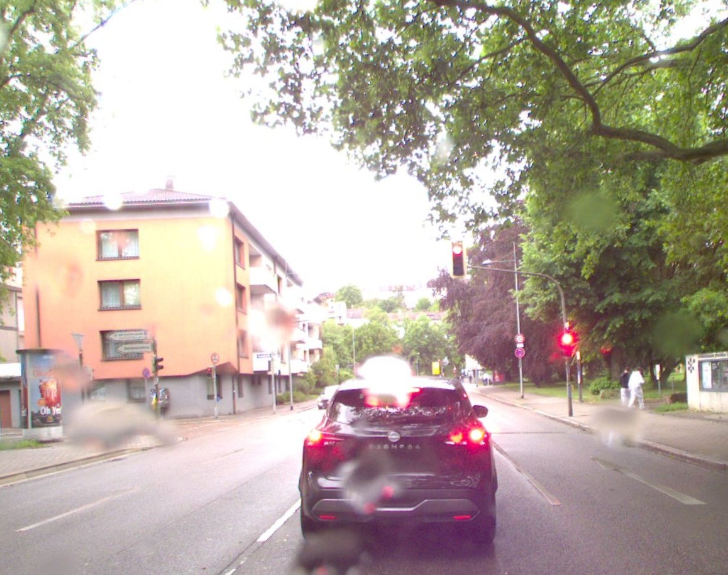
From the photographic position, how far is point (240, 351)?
37863 millimetres

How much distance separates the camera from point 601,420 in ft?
62.7

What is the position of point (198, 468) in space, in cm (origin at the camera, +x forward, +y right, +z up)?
(1197, -325, -355)

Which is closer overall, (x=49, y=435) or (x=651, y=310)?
(x=49, y=435)

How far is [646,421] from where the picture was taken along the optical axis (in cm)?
1710

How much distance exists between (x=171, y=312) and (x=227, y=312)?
3.09m

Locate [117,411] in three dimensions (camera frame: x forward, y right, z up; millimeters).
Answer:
(34579, -13597, -6917)

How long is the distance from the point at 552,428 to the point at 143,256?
84.4 feet

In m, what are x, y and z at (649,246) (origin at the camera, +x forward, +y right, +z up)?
(31.67, 15.14, 2.10)

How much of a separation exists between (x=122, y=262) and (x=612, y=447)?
97.9 feet

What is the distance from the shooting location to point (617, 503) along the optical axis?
693 cm

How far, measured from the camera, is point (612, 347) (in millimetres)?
32668

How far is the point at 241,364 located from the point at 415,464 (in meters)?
32.9

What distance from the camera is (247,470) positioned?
11.0m

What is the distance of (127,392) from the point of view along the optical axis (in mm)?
34937

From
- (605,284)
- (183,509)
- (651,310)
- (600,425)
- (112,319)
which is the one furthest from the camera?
(112,319)

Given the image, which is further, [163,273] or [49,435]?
[163,273]

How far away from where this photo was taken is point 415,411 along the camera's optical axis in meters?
5.19

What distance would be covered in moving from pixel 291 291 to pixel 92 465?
139 feet

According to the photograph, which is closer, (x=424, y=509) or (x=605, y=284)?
(x=424, y=509)

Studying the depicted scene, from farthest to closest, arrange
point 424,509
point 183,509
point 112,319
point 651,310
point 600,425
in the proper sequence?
1. point 112,319
2. point 651,310
3. point 600,425
4. point 183,509
5. point 424,509

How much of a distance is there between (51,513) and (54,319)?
2986cm

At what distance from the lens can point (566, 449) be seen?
495 inches
